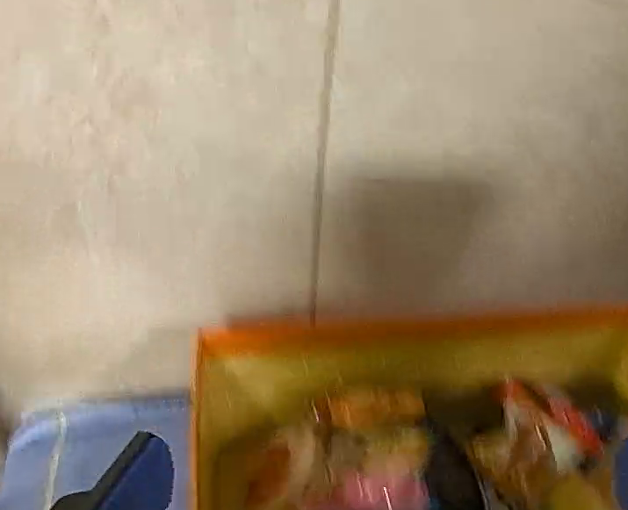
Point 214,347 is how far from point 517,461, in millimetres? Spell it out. One hundred ninety-three millimetres
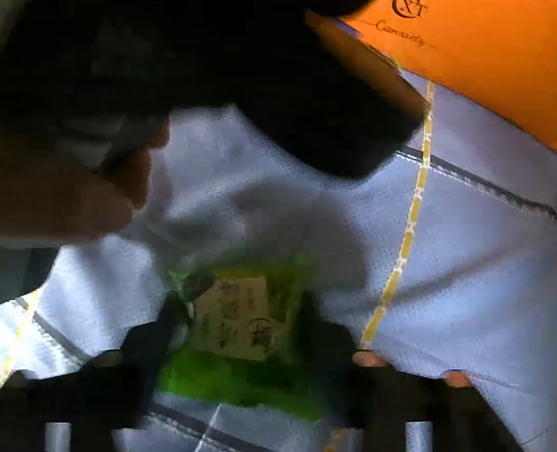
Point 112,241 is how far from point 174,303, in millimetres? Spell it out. Fifty-eight millimetres
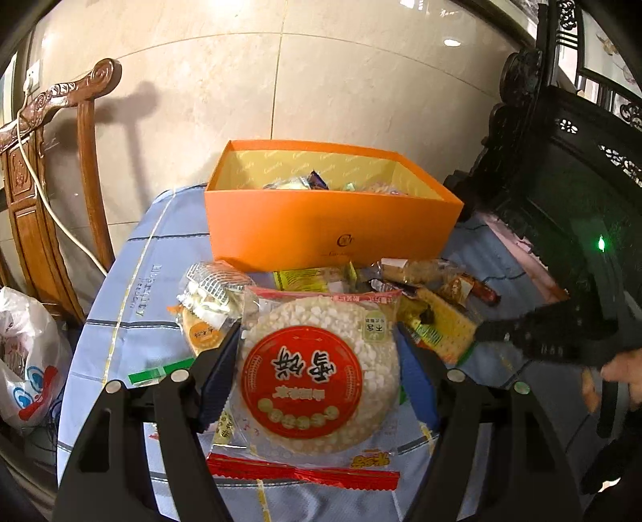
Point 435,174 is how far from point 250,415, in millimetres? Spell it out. Six hundred nine millimetres
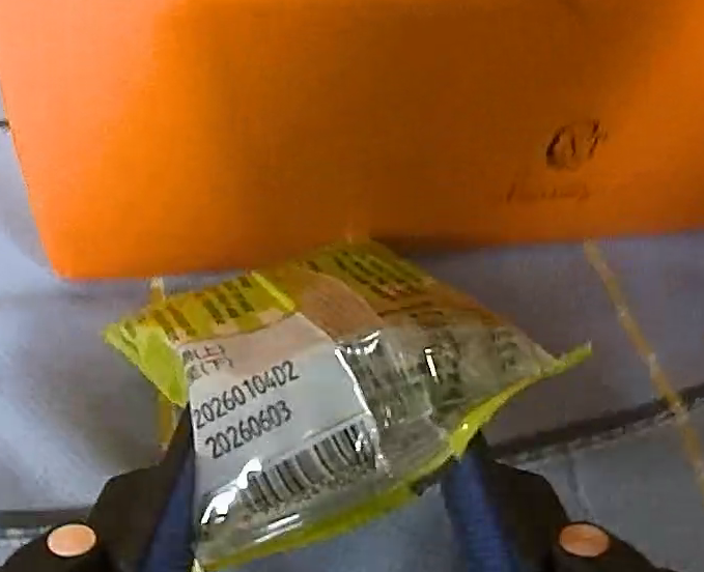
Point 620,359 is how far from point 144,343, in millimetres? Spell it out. One hundred twenty-nine millimetres
